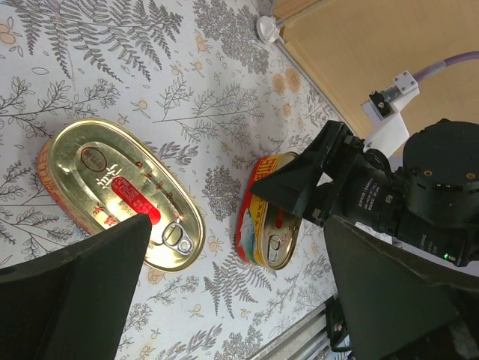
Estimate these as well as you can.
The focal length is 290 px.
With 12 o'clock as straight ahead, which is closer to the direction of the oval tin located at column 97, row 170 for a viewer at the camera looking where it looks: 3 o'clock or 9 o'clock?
9 o'clock

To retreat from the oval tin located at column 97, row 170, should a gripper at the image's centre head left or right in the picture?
right

